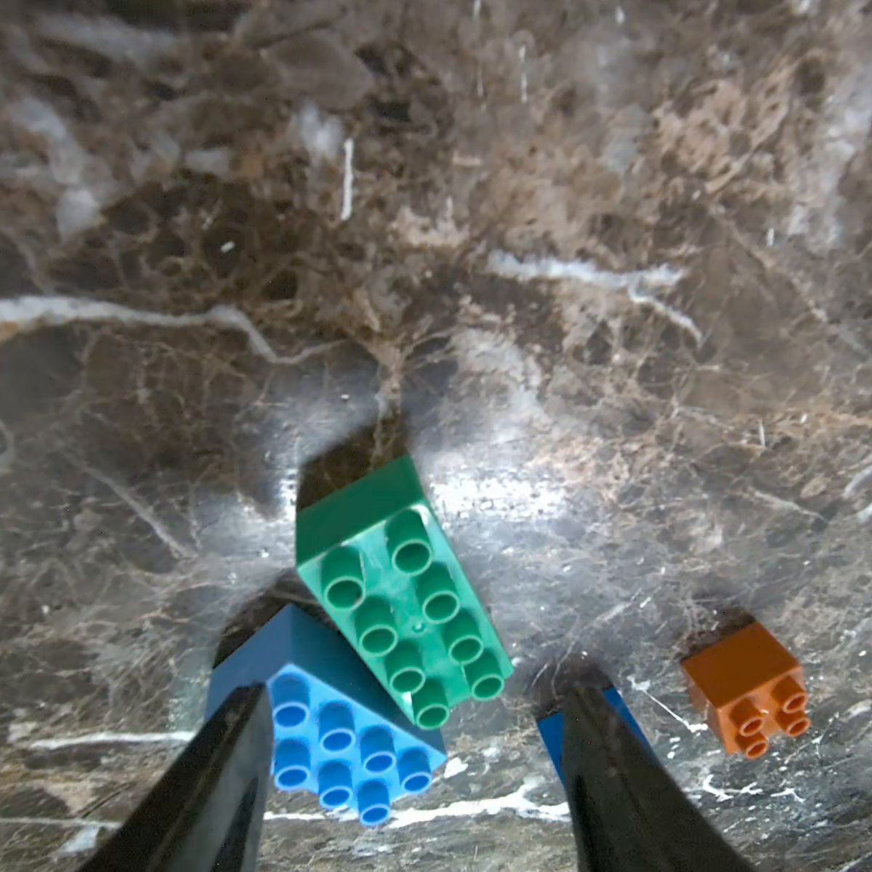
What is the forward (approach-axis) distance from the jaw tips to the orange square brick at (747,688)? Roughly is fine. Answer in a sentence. Along the tool axis, the orange square brick at (747,688) sits beyond the tool tip by 0.05 m.
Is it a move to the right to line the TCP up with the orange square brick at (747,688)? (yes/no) yes
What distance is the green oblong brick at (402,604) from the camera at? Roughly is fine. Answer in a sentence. In camera coordinates, the green oblong brick at (402,604) has a depth of 0.11 m.
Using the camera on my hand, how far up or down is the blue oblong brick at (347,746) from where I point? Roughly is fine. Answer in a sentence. According to the wrist camera, the blue oblong brick at (347,746) sits relative to the claw's center line at 0.03 m down.
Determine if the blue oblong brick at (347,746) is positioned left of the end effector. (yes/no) yes
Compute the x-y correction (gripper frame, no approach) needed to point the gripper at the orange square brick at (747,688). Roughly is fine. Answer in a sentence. To line the gripper up with the orange square brick at (747,688) in its own frame, it should move 0.11 m right and 0.06 m down.
